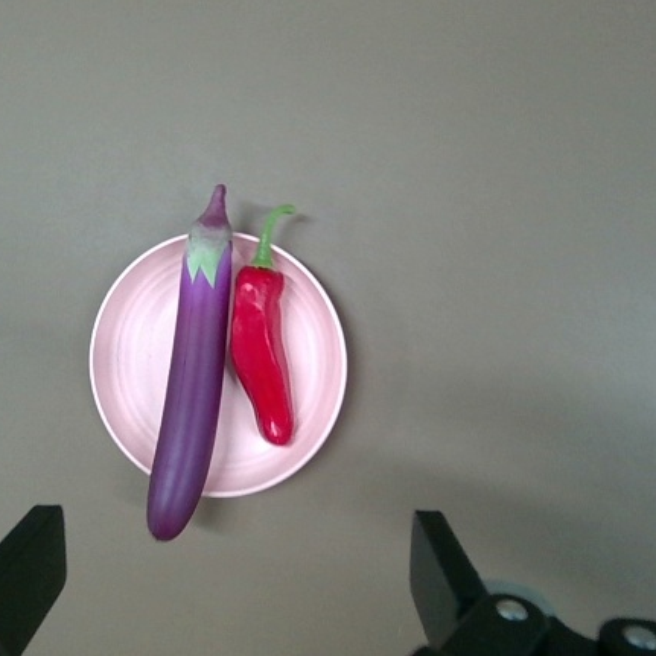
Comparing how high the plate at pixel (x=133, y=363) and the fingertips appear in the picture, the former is higher.
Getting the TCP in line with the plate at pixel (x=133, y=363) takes 103 millimeters left and 3 millimeters up.
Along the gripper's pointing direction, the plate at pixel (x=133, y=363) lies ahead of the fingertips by 305 millimeters.
